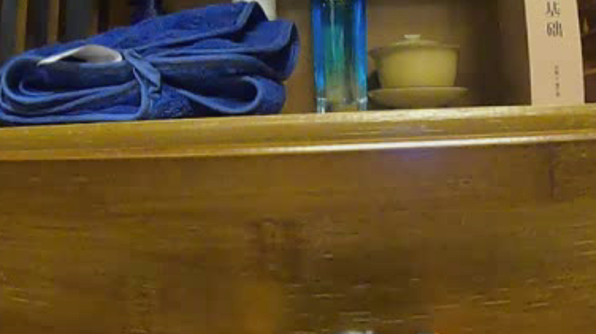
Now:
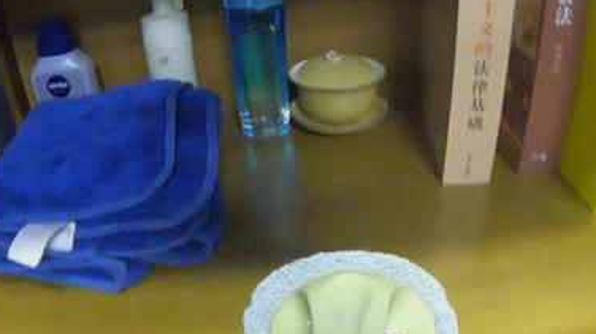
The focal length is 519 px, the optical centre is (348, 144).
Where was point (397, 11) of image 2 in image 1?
[471, 12]
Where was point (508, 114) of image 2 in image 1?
[588, 38]
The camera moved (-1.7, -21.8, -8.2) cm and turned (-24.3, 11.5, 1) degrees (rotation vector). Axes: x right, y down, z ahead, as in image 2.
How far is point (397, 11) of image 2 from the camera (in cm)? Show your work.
Match in image 1: (471, 12)
Lens distortion: too large to triangulate
Depth by eye: about 50.9 cm
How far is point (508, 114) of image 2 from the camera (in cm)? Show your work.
Match in image 1: (588, 38)
Lens distortion: too large to triangulate
Depth by eye: about 43.2 cm
